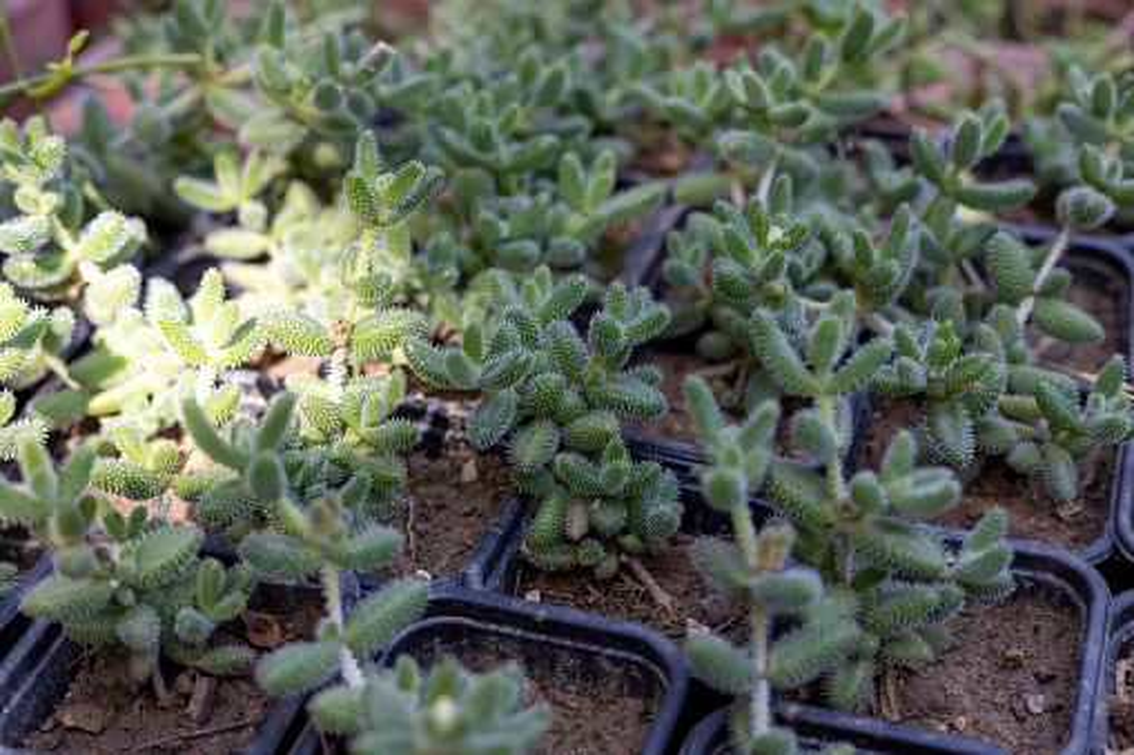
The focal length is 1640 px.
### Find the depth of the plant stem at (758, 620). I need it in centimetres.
Its depth is about 34.1 centimetres.

